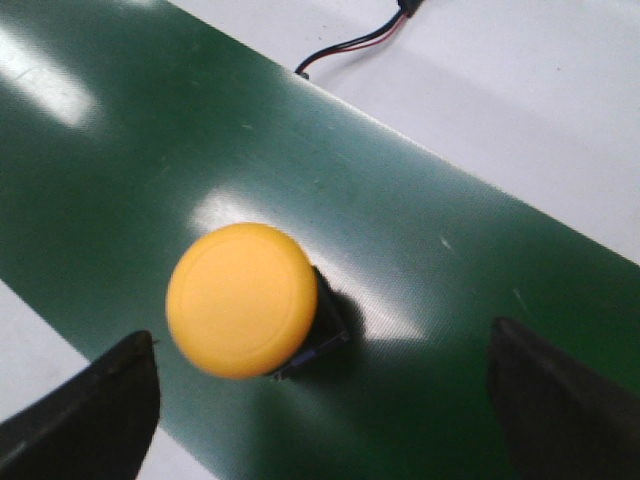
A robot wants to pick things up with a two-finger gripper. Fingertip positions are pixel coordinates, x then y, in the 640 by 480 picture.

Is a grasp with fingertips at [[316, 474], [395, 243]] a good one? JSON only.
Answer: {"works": false, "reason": "slips"}

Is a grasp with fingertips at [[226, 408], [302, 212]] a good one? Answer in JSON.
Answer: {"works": true}

